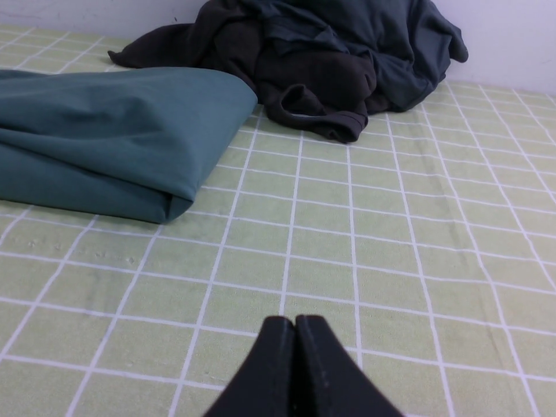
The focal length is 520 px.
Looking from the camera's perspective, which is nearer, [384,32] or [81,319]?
[81,319]

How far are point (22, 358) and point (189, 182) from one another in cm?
15.7

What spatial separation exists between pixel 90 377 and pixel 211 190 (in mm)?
193

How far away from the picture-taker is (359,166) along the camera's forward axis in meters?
0.487

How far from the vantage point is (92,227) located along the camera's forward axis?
14.48 inches

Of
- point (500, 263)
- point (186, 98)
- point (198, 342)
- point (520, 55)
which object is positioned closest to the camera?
point (198, 342)

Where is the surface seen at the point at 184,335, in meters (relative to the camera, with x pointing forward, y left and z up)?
(0.296, 0.053, -0.072)

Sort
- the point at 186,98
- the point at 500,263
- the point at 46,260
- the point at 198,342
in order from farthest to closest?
the point at 186,98
the point at 500,263
the point at 46,260
the point at 198,342

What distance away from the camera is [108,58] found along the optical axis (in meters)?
0.662

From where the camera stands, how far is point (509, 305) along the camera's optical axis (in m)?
0.346

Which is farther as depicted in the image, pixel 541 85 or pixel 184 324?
pixel 541 85

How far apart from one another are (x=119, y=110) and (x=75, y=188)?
0.274 ft

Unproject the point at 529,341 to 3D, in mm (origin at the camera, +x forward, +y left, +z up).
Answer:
(320, -153, -81)

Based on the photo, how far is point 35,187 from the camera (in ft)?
1.232

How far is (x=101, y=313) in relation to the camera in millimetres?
303

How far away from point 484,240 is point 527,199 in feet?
0.302

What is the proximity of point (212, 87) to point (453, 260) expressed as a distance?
0.269 meters

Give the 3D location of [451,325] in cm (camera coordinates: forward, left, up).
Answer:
(32.5, -10.7, -7.2)

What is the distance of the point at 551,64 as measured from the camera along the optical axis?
2.271ft

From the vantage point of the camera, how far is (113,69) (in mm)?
639

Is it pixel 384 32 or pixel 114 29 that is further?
pixel 114 29

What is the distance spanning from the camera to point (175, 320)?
304 millimetres
